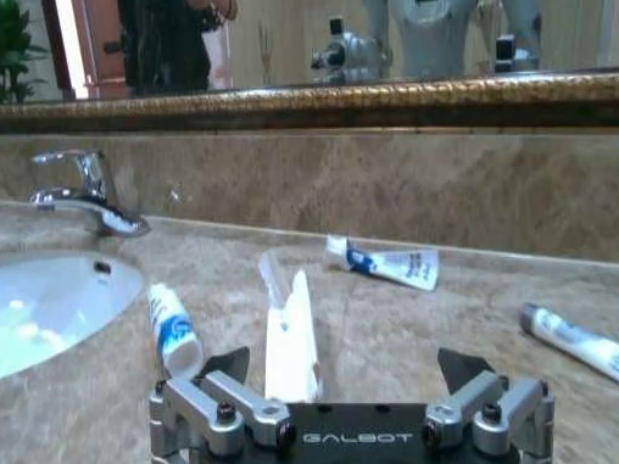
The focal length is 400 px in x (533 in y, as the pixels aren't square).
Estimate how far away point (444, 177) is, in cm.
52.7
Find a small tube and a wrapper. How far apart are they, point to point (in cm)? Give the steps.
Small tube: pixel (174, 330), depth: about 37.3 cm
Wrapper: pixel (290, 339), depth: about 36.7 cm
Offset across the image: about 11.0 cm
Depth offset = 37.3 - 36.7 = 0.6 cm
Distance = sqrt(offset across the image^2 + depth offset^2) = sqrt(11.0^2 + 0.6^2) = 11.0 cm
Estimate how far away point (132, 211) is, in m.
0.753
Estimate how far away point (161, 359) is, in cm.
36.5
